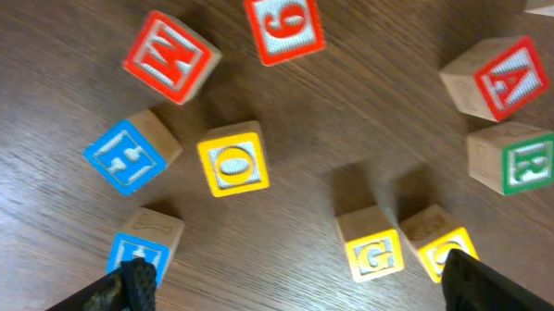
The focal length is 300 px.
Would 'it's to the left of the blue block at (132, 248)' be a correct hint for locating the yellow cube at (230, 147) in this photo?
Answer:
No
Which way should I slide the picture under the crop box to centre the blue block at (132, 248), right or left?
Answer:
Right
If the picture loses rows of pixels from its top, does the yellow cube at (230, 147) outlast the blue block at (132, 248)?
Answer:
No
